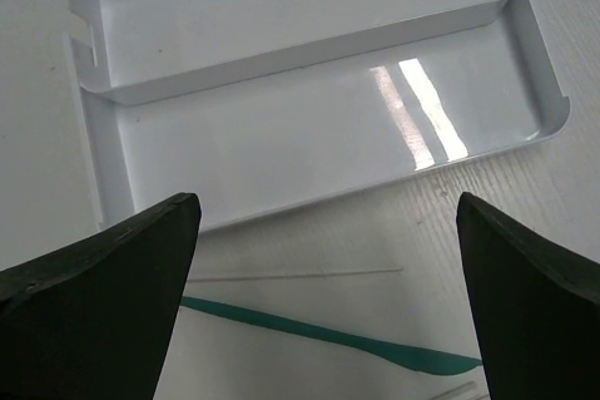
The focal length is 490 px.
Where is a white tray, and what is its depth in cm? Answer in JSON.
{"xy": [306, 13], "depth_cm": 31.9}
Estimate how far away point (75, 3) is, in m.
0.31
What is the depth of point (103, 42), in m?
0.33
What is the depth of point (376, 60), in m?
0.31
